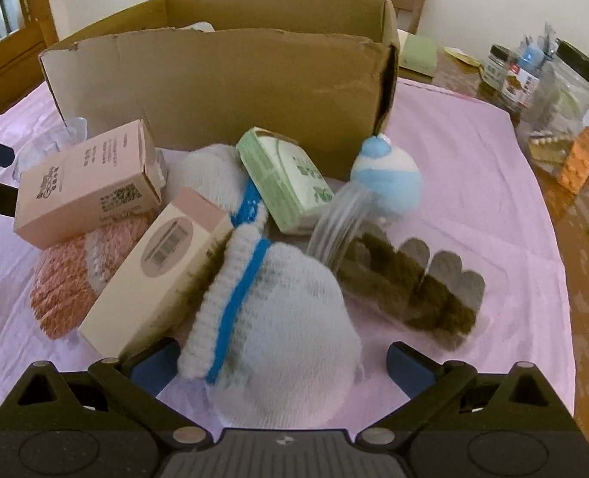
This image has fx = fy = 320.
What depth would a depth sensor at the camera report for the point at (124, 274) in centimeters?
11.2

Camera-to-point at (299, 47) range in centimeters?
15.3

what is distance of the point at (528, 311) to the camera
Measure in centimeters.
16.3

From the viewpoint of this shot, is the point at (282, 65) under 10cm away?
no

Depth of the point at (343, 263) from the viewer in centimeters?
13.9

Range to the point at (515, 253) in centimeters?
19.3

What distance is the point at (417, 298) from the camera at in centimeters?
13.3

